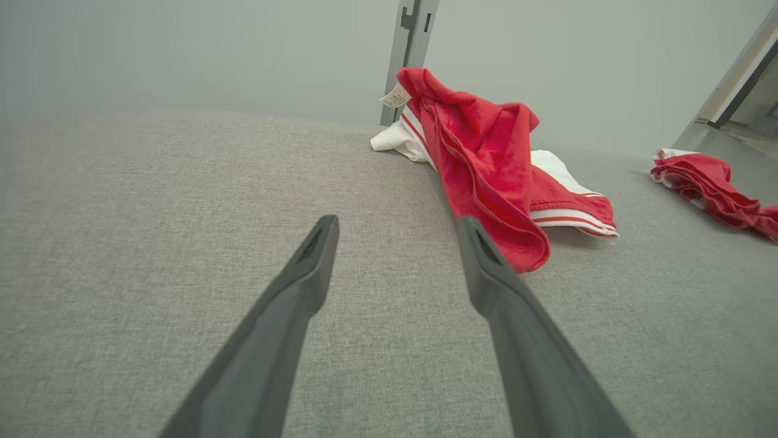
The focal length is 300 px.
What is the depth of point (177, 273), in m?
0.18
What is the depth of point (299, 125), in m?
0.38
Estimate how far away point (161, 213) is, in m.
0.21
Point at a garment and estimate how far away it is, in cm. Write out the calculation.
Pixel: (512, 187)
Edges: (450, 204), (528, 135)
Apparent span = sqrt((528 - 450)**2 + (204 - 135)**2) = 104 px
Actual span ~ 8.7 cm
Distance = focal length * actual span / apparent span = 300 * 8.7 / 104 = 25.1 cm
